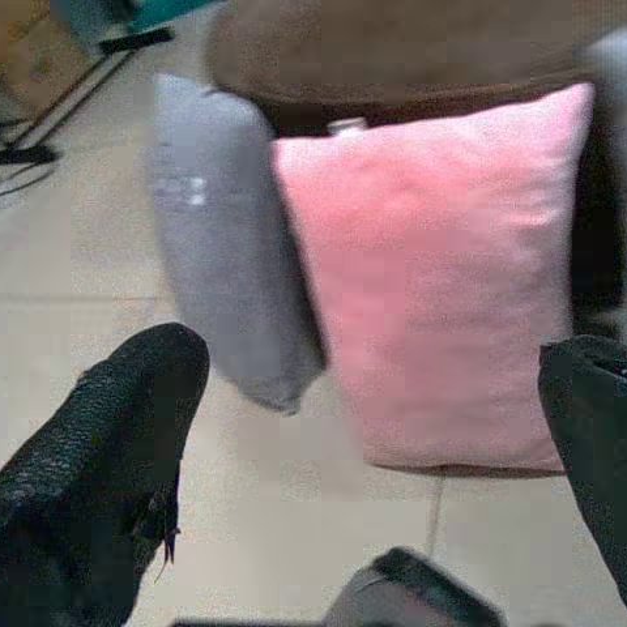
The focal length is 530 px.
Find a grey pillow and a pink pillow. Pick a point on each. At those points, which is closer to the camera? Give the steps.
Grey pillow: pixel (224, 229), depth ≈ 56.8 cm
Pink pillow: pixel (433, 222), depth ≈ 44.4 cm
Compare the depths: 44.4 < 56.8
Answer: pink pillow
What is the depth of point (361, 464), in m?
0.679
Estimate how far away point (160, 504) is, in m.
0.076
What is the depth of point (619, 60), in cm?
36.5
